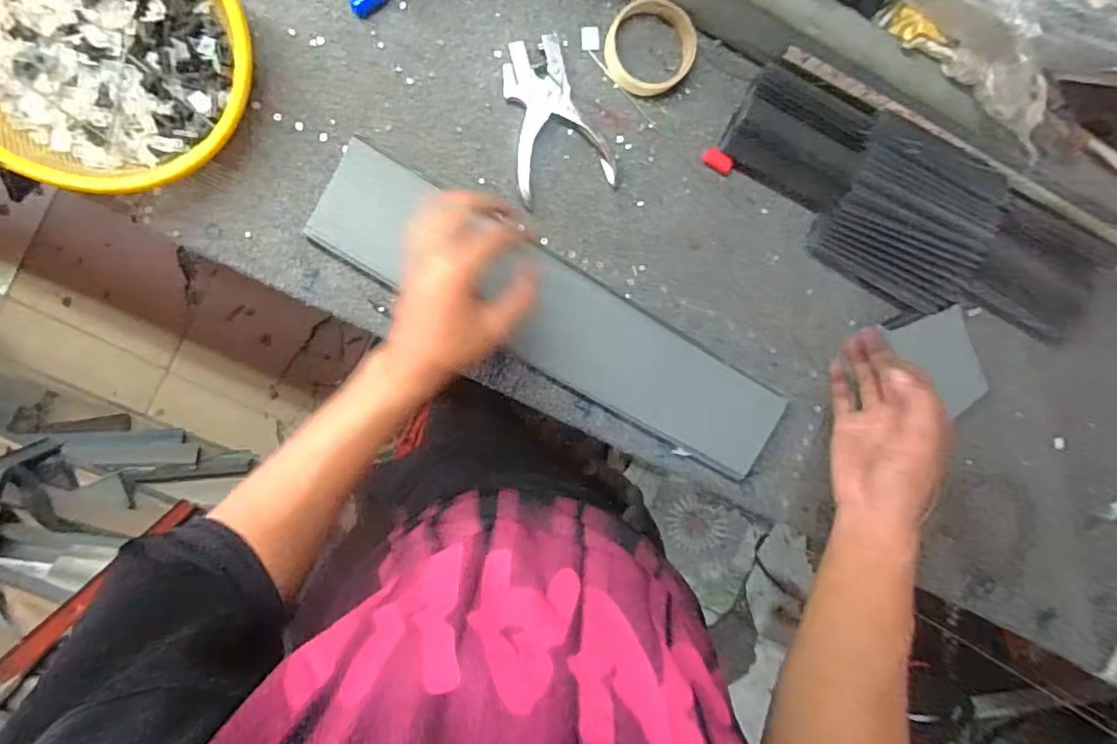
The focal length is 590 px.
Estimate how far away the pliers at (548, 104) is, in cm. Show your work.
Edges: (508, 43), (613, 187)
True size across the view: about 17.4 cm
Size in the image = sqrt((613 - 508)^2 + (187 - 43)^2) = 178 px
Depth = focal length * true size / size in the image = 590 * 17.4 / 178 = 57.7 cm
